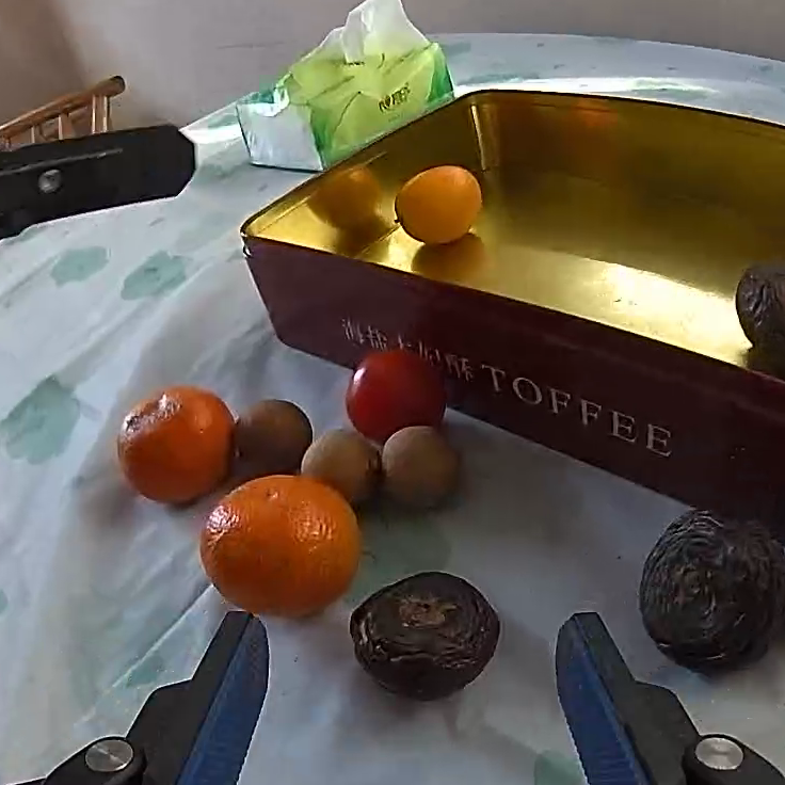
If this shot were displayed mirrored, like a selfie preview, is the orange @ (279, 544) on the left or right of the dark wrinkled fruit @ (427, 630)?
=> right
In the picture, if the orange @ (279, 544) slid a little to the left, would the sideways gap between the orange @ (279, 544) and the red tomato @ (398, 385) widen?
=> yes
